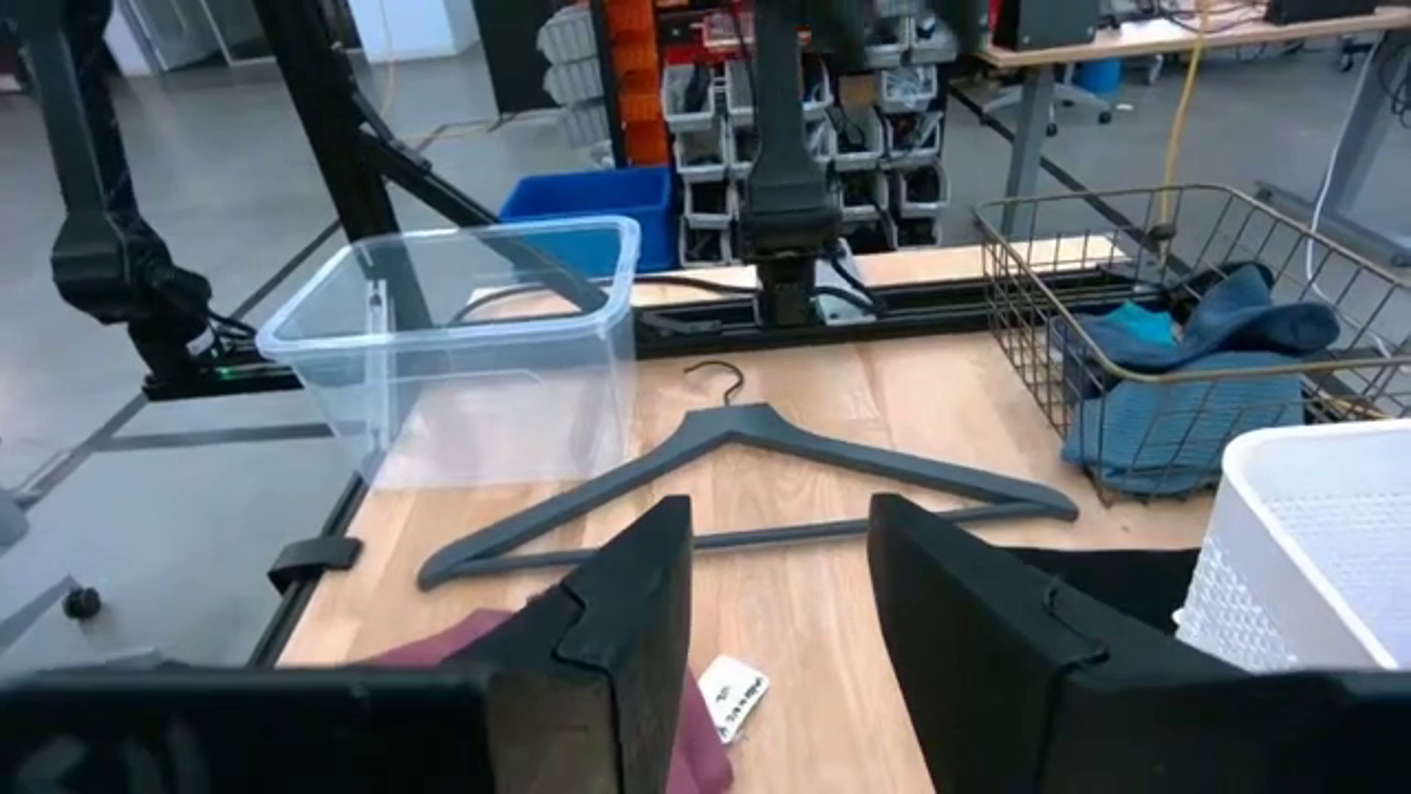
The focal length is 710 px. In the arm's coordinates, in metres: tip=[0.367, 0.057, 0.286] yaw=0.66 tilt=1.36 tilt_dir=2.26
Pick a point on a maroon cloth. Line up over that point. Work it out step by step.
Maroon cloth: at (697, 762)
Spot straight below the gripper: below the image
Offset right in the image ≈ -0.052 m
Offset up in the image ≈ 0.124 m
Image right, in the arm's axes = (cos(yaw), sin(yaw)) = (cos(0.66), sin(0.66)) = (0.790, 0.613)
Image up, in the arm's axes = (-sin(yaw), cos(yaw)) = (-0.613, 0.790)
Move = offset right × image right + offset up × image up = -0.052 × (0.790, 0.613) + 0.124 × (-0.613, 0.790) = (-0.117, 0.066) m
Goal = tip + move = (0.367, 0.057) + (-0.117, 0.066) = (0.250, 0.123) m
Distance to move = √((-0.117)² + 0.066²) = 0.134 m
Lined up already (within 0.02 m)? 0.134 ≥ 0.02, so no
